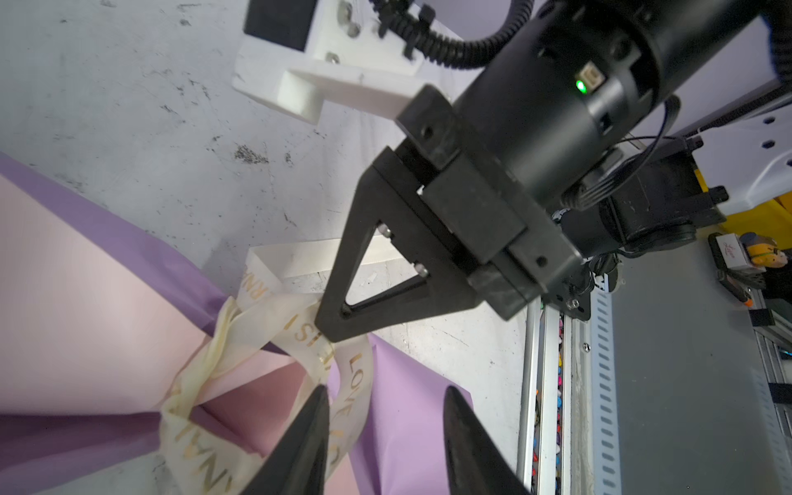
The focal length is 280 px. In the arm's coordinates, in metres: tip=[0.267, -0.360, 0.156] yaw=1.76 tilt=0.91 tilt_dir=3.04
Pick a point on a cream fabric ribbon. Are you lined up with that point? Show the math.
Cream fabric ribbon: at (210, 466)
Spot straight below the gripper: (324, 384)
Error right in the picture ≈ -0.056 m
Error up in the picture ≈ -0.021 m
Picture right, in the arm's axes = (cos(yaw), sin(yaw)) = (cos(1.76), sin(1.76)) = (-0.188, 0.982)
Picture up, in the arm's axes = (-sin(yaw), cos(yaw)) = (-0.982, -0.188)
Move = error right * picture right + error up * picture up = -0.056 * (-0.188, 0.982) + (-0.021) * (-0.982, -0.188) = (0.031, -0.051) m
Goal = tip + move = (0.267, -0.360) + (0.031, -0.051) = (0.298, -0.411) m
Distance to move = sqrt(0.031^2 + (-0.051)^2) = 0.060 m
Lined up (within 0.02 m)? 0.060 >= 0.02, so no
